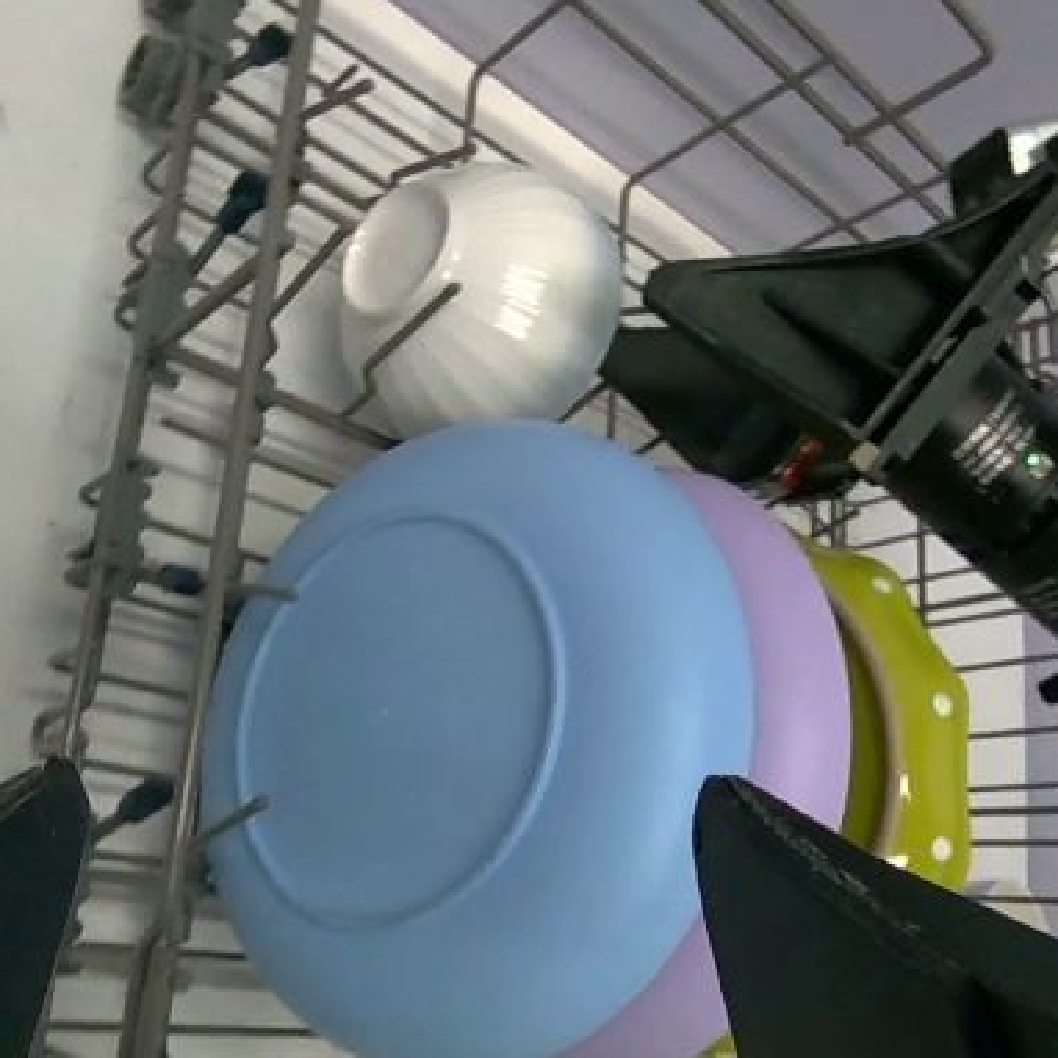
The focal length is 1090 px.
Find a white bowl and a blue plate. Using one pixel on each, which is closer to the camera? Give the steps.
White bowl: pixel (516, 347), depth ≈ 38.8 cm
Blue plate: pixel (497, 693), depth ≈ 25.9 cm
Depths: 25.9 < 38.8
Answer: blue plate
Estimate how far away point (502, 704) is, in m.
0.26
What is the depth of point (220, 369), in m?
0.43
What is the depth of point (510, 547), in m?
0.27
